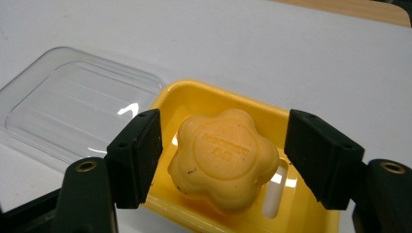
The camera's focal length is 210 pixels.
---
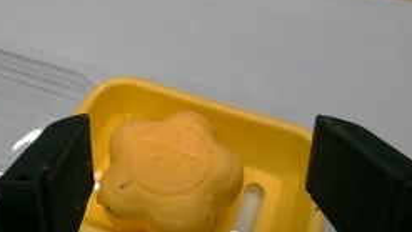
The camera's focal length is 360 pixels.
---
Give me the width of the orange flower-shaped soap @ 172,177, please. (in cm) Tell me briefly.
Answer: Just about 5.9 cm.
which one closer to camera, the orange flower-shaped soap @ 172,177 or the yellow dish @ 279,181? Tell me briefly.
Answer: The nearer one is the orange flower-shaped soap.
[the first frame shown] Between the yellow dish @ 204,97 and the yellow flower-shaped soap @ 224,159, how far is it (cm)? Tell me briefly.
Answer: 5.9 cm or so.
